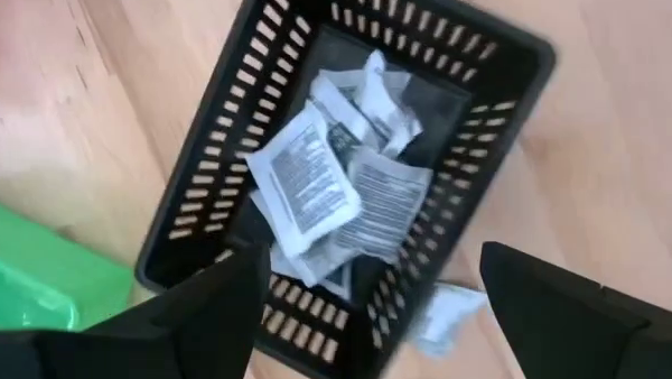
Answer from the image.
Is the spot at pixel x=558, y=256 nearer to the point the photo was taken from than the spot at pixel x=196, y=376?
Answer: No.
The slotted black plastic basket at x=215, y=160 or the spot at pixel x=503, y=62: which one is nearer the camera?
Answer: spot at pixel x=503, y=62
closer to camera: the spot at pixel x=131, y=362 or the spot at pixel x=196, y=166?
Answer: spot at pixel x=131, y=362
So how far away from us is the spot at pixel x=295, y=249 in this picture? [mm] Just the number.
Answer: 174
